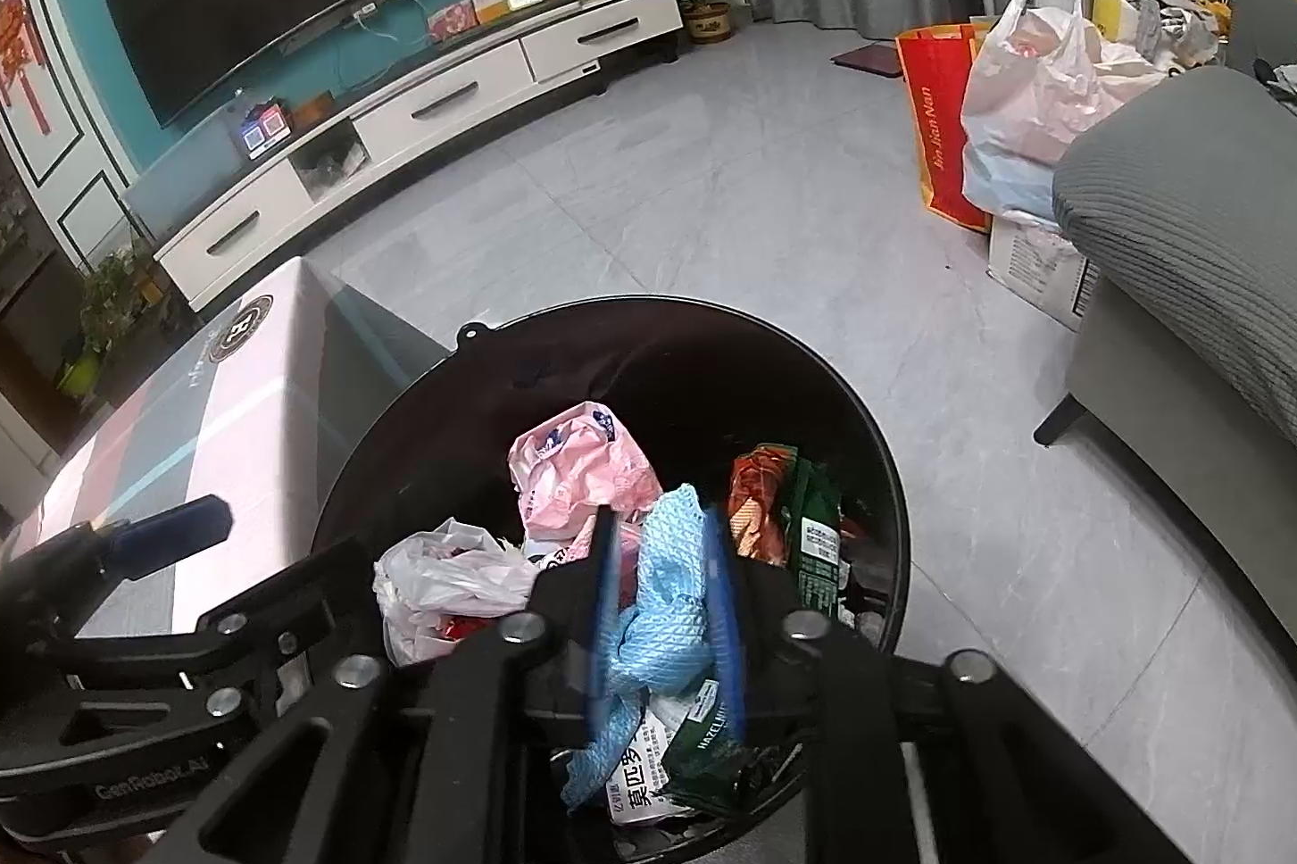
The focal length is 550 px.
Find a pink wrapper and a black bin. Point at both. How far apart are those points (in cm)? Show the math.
Pink wrapper: pixel (577, 461), depth ≈ 25.1 cm
Black bin: pixel (701, 380), depth ≈ 24.6 cm
Gap in the image plane ≈ 6.8 cm
Depth gap = 25.1 − 24.6 = 0.5 cm
Total distance = √(gap in the image plane² + depth gap²) = √(6.8² + 0.5²) = 6.8 cm
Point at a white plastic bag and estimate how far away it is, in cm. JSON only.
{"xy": [433, 577], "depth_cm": 18.3}
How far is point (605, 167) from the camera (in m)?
1.324
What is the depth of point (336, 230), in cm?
159.5
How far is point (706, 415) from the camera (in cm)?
25.7
